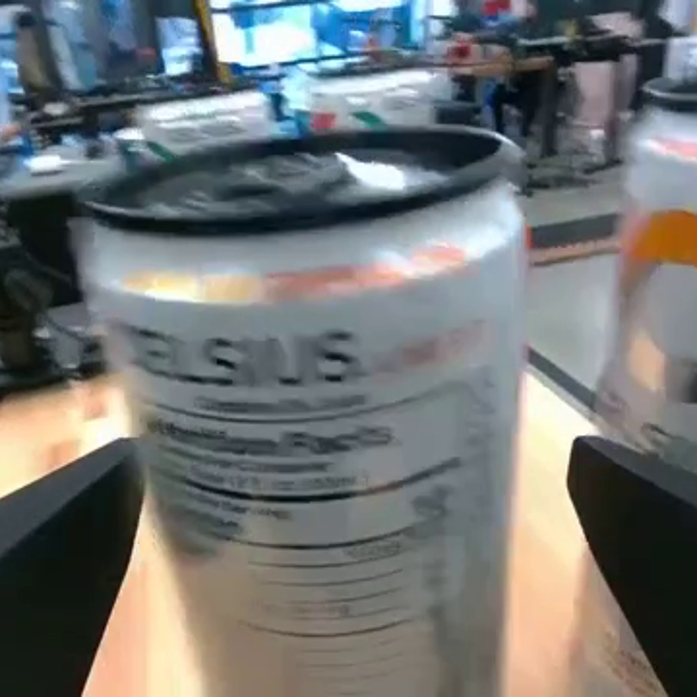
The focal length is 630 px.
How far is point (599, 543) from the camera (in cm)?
9.8
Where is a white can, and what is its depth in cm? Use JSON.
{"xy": [196, 122], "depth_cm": 24.4}
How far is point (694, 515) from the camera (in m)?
0.077
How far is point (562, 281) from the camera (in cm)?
288.0
